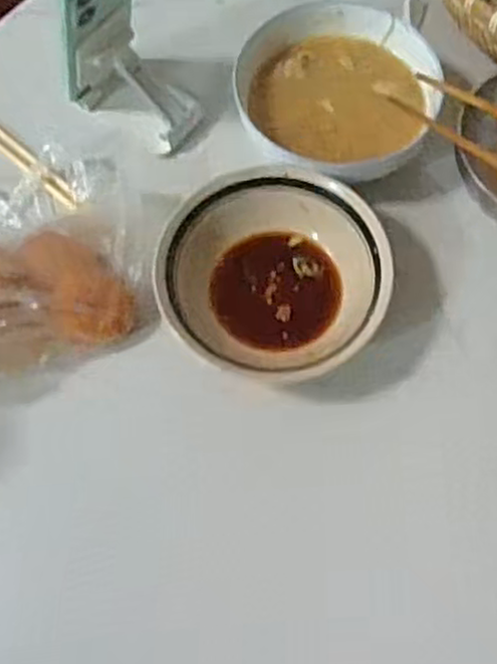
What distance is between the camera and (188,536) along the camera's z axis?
1.792ft

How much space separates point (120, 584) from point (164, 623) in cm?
4.0

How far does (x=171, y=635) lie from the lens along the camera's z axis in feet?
1.731

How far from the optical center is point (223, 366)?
53.7 centimetres

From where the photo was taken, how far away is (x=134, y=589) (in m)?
0.534

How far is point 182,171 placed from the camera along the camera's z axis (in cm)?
63.2

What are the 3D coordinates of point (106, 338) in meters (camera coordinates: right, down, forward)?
(-0.103, 0.002, 0.566)

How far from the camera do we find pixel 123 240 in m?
0.569

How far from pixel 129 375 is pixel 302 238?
0.563 ft

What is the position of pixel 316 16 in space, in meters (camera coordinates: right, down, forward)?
(0.063, -0.288, 0.637)

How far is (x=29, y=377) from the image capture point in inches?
22.09

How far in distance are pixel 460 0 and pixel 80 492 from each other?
0.499m

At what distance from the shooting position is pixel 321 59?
62.5 cm

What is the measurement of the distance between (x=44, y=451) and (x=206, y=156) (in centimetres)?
27.4

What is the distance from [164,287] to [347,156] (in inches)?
7.45

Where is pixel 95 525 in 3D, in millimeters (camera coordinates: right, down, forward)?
(-103, 132, 546)

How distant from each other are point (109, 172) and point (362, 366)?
25.8 cm

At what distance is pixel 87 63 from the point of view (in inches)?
22.96
